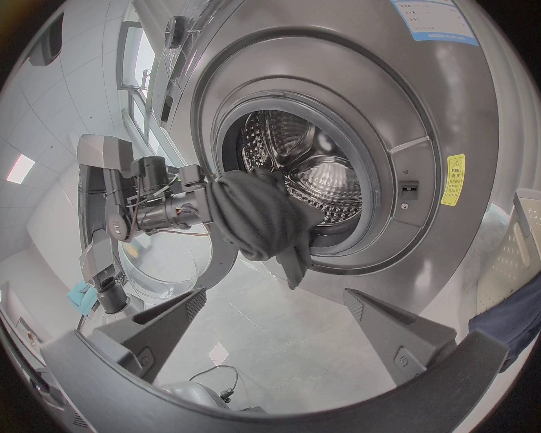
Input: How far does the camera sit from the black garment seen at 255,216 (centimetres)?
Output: Its depth is about 15.6cm.
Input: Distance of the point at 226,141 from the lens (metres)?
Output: I'd estimate 0.248m.
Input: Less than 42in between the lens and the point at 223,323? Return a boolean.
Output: true
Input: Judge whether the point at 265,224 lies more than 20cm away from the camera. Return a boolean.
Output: false
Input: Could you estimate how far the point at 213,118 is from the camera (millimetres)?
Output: About 219mm from the camera.
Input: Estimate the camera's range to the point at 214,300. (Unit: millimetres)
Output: I'd say 723mm.
